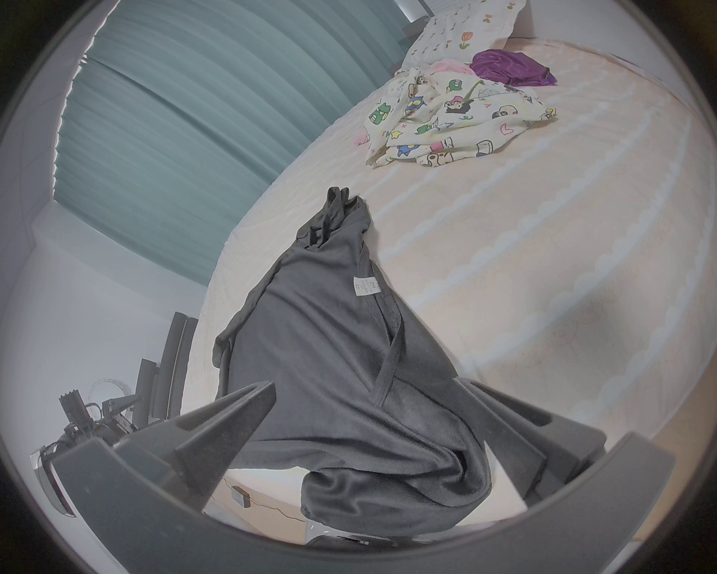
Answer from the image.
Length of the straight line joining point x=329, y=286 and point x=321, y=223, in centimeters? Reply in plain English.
The actual distance between point x=329, y=286 and point x=321, y=223 is close to 13.0 centimeters.
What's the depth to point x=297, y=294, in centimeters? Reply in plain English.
The range from the camera to point x=297, y=294 is 32.2 centimeters.
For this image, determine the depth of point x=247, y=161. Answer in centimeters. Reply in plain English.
The camera sees point x=247, y=161 at a depth of 123.7 centimeters.
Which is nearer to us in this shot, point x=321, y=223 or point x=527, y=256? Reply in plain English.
Between point x=527, y=256 and point x=321, y=223, the nearer to the camera turns out to be point x=527, y=256.
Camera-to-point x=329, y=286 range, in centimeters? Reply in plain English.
In this image, the depth of point x=329, y=286 is roughly 27.6 centimeters.
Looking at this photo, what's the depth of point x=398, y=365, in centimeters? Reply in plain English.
Along the camera's viewing axis, point x=398, y=365 is 16.5 centimeters out.
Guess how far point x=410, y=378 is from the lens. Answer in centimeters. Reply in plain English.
Point x=410, y=378 appears at a camera distance of 15.1 centimeters.
